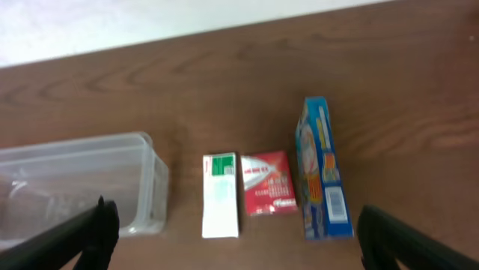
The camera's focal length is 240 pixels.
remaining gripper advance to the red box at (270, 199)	195 mm
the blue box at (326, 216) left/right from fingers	right 92 mm
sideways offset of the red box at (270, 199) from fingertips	right 44 mm
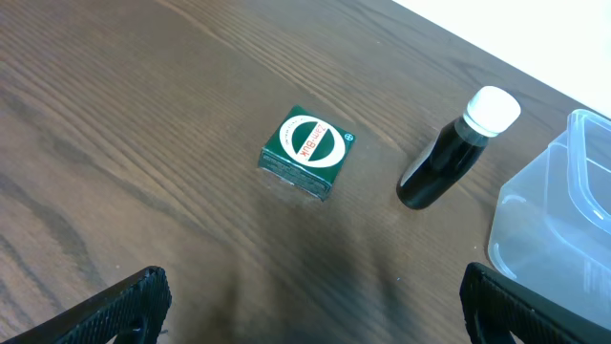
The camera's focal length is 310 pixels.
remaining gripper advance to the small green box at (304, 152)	159 mm
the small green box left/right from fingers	left 3 mm
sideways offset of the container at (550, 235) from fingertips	right 173 mm
